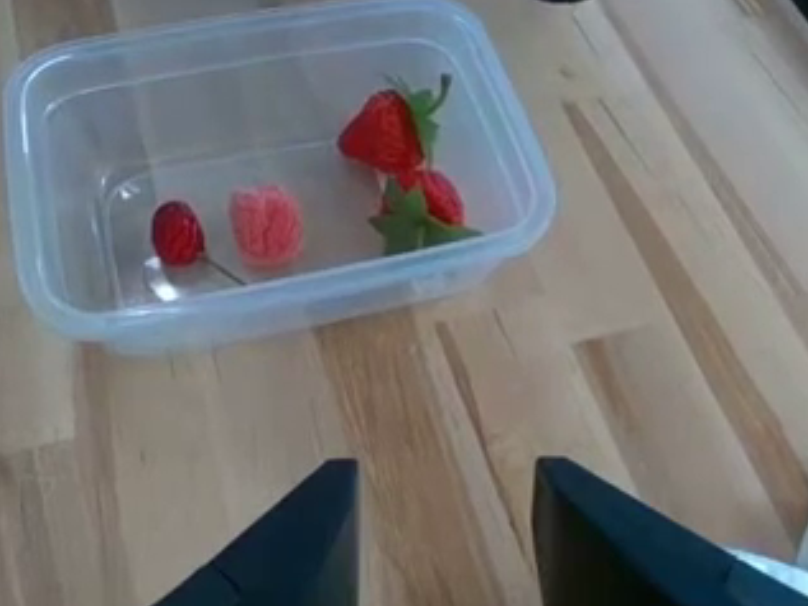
Is the tupperware narrow enough to fit between fingers with a 23 centimetres opening?
yep

Determine whether the tupperware must move left or right to become horizontally centred in the image.
right

To be horizontally centred in the wrist-camera photo, does the pink berry need to move right or left?
right

